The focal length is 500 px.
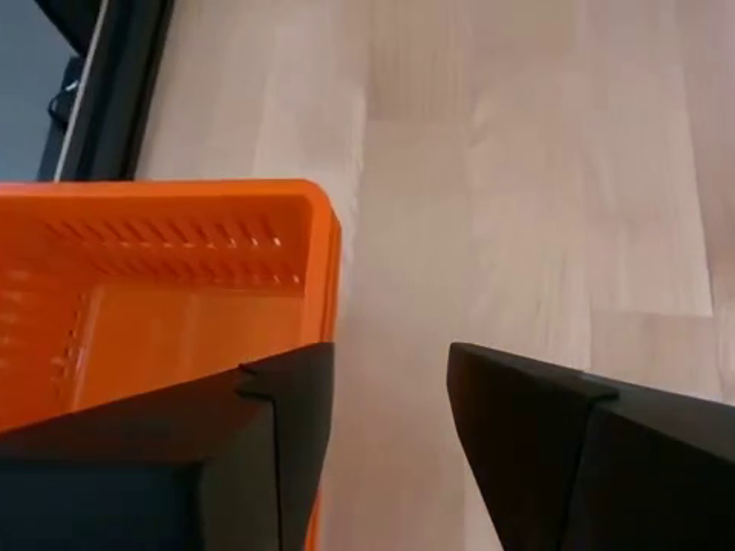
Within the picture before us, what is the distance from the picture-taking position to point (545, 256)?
19.3 centimetres

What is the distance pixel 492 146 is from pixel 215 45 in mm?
131

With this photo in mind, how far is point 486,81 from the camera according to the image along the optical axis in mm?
216

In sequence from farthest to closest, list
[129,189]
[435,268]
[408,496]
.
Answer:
[435,268] → [408,496] → [129,189]

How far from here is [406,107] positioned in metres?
0.212

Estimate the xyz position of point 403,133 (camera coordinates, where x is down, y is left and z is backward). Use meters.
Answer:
(-0.059, -0.015, -0.208)

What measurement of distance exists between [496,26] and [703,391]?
6.72 inches

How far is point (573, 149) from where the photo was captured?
207mm

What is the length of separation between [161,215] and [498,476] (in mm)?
110

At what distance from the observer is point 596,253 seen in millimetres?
193

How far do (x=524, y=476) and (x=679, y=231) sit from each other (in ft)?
0.533

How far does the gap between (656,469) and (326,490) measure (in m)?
0.134

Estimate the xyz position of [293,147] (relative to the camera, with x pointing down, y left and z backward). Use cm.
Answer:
(-5.3, 3.1, -20.5)

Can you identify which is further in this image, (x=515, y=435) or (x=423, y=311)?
(x=423, y=311)

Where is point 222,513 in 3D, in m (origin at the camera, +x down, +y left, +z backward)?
(0.020, 0.012, -0.041)

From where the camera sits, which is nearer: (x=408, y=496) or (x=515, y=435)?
(x=515, y=435)

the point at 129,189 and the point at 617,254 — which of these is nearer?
the point at 129,189

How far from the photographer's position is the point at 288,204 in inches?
5.08

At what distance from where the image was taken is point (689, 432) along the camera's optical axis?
0.050 metres

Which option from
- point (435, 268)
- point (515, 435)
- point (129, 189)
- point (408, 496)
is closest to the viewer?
point (515, 435)

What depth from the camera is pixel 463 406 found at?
0.313 feet

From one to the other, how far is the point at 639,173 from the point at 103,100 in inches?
8.63

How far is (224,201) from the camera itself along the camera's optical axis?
0.424 feet
